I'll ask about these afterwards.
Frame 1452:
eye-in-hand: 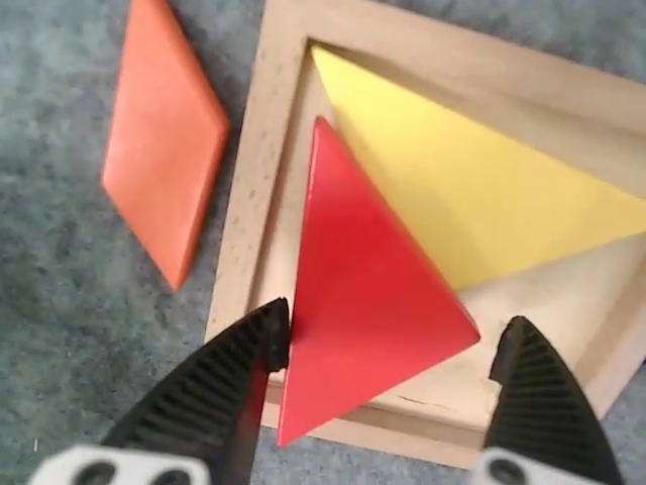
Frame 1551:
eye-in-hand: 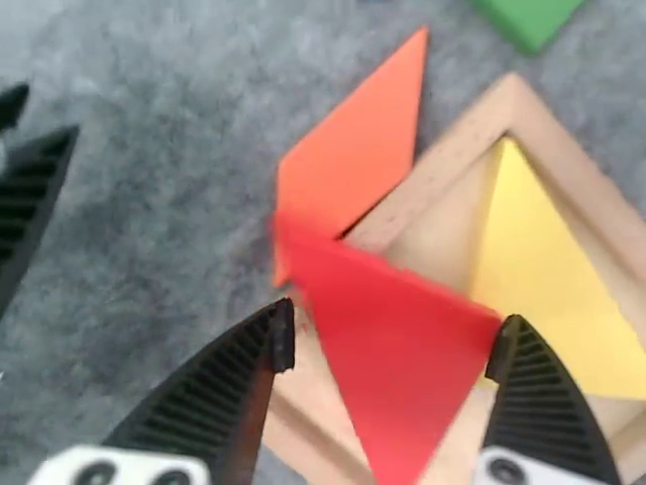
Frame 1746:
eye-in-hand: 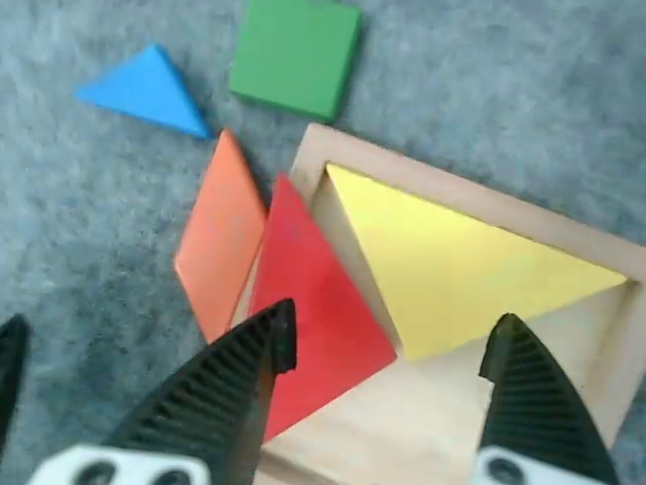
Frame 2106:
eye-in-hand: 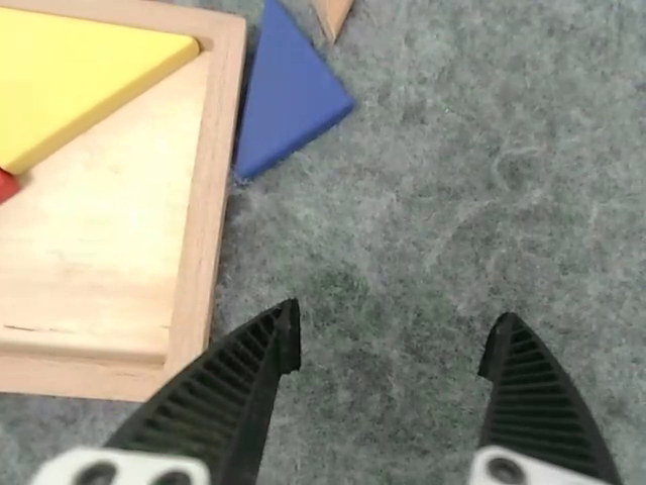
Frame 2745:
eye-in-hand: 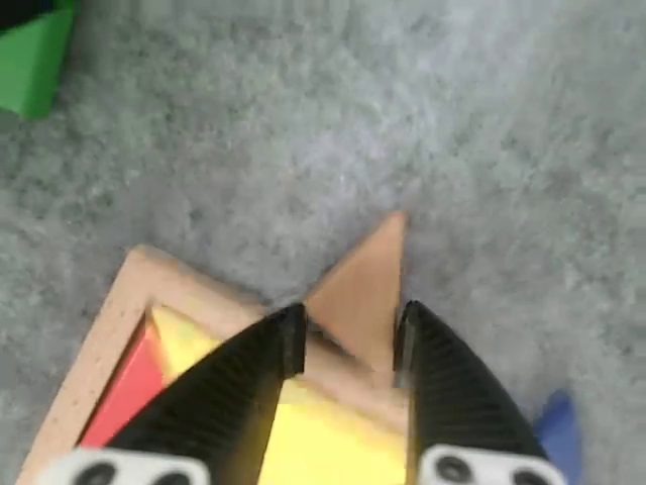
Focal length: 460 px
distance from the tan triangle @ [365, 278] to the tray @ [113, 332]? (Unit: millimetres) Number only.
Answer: 69
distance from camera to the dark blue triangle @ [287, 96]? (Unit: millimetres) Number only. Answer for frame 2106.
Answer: 150
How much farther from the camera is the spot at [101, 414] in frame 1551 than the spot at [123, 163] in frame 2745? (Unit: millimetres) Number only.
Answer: 33
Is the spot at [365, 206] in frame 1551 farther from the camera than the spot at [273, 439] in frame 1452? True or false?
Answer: False.
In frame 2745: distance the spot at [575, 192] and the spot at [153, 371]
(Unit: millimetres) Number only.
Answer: 122
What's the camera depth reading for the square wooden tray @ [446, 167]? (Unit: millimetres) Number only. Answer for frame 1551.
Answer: 123
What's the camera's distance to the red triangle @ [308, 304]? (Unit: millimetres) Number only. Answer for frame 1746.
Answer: 148
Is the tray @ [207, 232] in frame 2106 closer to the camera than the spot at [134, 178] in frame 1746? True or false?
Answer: True.
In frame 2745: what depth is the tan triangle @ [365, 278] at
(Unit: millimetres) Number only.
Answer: 117
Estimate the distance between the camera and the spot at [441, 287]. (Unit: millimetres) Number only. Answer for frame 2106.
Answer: 155
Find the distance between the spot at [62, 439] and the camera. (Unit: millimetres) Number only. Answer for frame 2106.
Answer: 135
